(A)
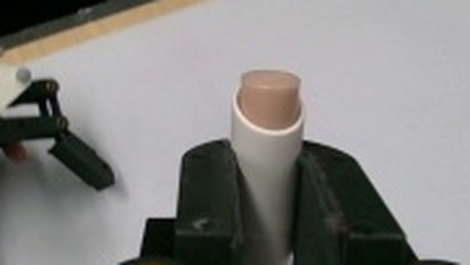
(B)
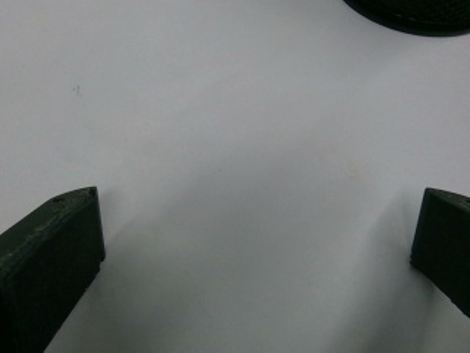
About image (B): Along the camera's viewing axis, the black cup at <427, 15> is 14.2 cm out.
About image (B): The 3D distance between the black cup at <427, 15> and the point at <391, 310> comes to 12.7 cm.
